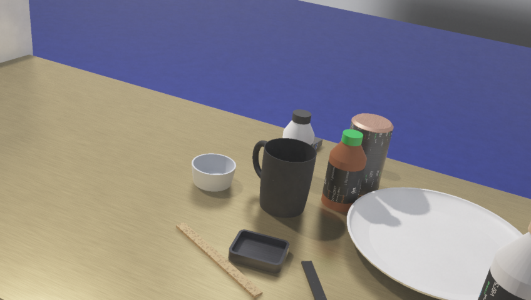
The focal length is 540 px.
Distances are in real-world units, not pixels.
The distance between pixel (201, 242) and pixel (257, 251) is 3 inches.
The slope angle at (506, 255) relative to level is 59°.
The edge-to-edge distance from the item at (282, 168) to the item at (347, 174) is 1 inch.
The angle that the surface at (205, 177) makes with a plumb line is 6°.
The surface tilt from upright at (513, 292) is 0°.
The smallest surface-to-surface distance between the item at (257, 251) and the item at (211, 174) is 5 inches.
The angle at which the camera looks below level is 27°.
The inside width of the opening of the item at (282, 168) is 3 inches.
